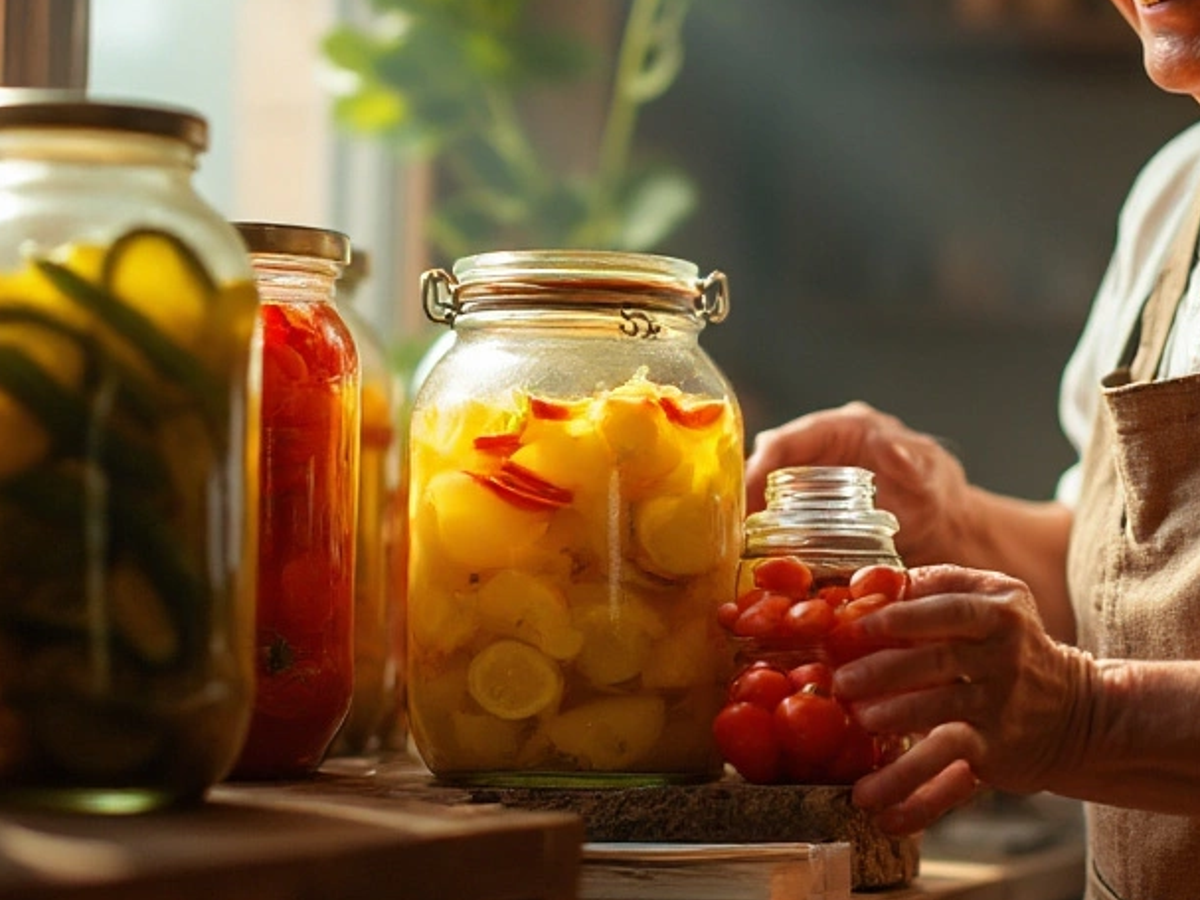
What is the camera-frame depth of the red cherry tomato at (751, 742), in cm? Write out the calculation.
Edge pixels: (747, 701), (747, 782)
Real span across the view ≈ 4.1 cm
Span in the image = 782 − 701 = 81 px
Focal length ≈ 2320 px
Distance = focal length × real span / span in the image = 2320 × 4.1 / 81 = 117.4 cm
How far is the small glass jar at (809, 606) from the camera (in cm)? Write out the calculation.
Edge pixels: (815, 466), (805, 784)
Real span across the view ≈ 16.4 cm
Span in the image = √((815 − 805)² + (784 − 466)²) = 318 px
Distance = focal length × real span / span in the image = 2320 × 16.4 / 318 = 119.6 cm
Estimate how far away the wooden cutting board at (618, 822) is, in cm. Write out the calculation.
Edge pixels: (334, 762), (918, 868)
Real span across the view ≈ 30.2 cm
Span in the image = √((918 − 334)² + (868 − 762)²) = 594 px
Distance = focal length × real span / span in the image = 2320 × 30.2 / 594 = 118.0 cm
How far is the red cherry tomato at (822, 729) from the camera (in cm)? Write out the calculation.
Edge pixels: (813, 683), (813, 775)
Real span across the view ≈ 4.7 cm
Span in the image = 775 − 683 = 92 px
Distance = focal length × real span / span in the image = 2320 × 4.7 / 92 = 118.5 cm
